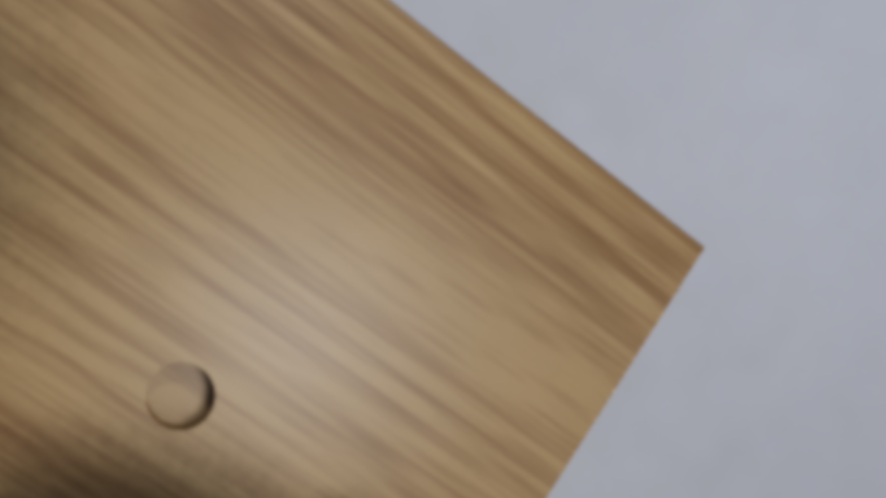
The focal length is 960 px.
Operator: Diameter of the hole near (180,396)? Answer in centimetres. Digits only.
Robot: 1.3
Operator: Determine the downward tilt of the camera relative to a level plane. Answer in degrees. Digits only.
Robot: 73
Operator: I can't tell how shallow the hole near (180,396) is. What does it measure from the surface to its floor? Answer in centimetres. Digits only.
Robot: 0.9
